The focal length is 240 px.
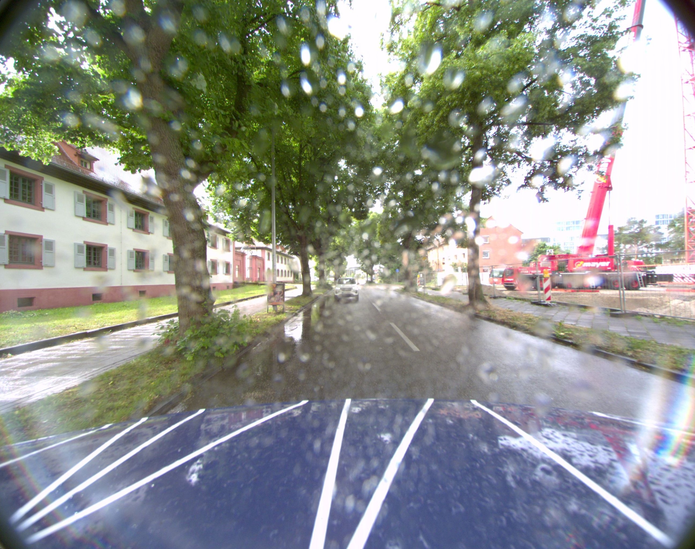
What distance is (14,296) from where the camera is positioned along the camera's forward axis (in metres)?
11.1

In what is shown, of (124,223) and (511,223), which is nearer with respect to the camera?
(124,223)

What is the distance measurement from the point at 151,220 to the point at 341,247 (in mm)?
30770

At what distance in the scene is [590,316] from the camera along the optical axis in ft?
28.4

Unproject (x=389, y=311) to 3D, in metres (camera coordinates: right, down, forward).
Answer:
(1.90, 1.59, 11.46)

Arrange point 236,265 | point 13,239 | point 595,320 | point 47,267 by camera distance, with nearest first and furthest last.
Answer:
point 595,320 → point 13,239 → point 47,267 → point 236,265

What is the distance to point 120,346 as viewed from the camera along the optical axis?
5679 mm

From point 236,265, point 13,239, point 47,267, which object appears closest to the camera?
point 13,239

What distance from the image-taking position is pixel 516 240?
44.1 m

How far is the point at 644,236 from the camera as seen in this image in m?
60.2

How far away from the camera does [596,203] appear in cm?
2641

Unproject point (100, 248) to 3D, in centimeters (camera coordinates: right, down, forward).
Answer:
(-1531, -176, 1504)

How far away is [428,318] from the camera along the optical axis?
9598mm

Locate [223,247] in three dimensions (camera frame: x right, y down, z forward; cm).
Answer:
(-1521, -367, 2961)

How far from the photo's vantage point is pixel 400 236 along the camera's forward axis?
20590 millimetres

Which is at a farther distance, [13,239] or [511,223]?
[511,223]

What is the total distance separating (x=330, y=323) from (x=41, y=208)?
15.9m

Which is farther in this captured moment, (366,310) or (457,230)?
(457,230)

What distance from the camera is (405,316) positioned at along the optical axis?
32.4 ft

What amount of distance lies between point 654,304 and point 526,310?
16765mm

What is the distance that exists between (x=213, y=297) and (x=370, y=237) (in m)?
42.5

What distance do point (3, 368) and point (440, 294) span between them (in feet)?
66.2

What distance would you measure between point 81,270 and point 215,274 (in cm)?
1380
